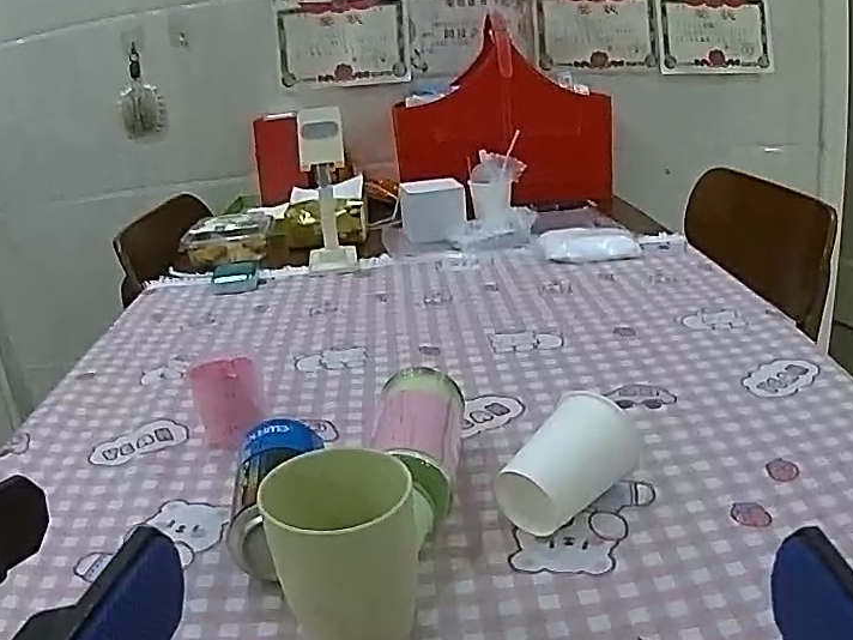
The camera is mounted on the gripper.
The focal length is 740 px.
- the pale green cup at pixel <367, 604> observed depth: 35.2 cm
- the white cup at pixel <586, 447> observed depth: 48.2 cm
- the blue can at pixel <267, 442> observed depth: 48.7 cm
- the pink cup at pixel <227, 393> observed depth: 58.6 cm
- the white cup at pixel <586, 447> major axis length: 10.6 cm
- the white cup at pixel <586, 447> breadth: 5.9 cm
